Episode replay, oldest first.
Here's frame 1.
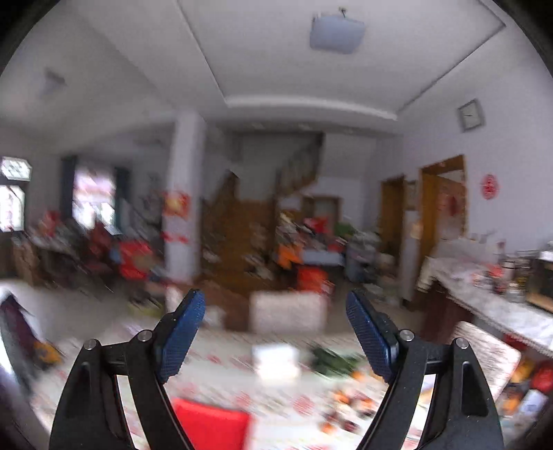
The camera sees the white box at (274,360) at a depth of 0.65m.
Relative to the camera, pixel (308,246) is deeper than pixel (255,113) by 0.49m.
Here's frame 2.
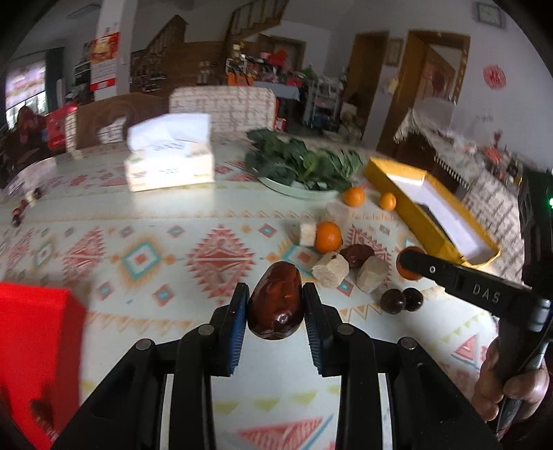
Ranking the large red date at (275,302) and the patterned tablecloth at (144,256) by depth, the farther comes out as the patterned tablecloth.
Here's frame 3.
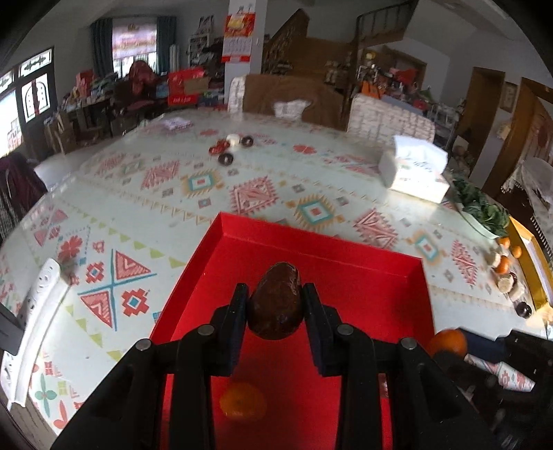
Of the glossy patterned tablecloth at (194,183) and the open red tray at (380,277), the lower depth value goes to the open red tray.
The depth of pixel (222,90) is 2.10m.
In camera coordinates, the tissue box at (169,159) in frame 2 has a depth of 0.27m.
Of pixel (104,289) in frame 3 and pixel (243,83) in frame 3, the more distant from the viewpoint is pixel (243,83) in frame 3.
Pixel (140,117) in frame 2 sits 0.58m from the camera.
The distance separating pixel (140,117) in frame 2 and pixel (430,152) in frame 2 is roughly 1.73m.
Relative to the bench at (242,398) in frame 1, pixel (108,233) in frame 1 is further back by 2.28m.
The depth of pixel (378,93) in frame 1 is 2.03m.
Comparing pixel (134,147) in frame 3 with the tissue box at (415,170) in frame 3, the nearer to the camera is the tissue box at (415,170) in frame 3.
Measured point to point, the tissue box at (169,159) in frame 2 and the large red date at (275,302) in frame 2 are 0.27m apart.
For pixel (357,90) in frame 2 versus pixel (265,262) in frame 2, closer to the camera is pixel (265,262) in frame 2.
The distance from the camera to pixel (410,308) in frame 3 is 0.19m.
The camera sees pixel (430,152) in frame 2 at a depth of 1.16m.
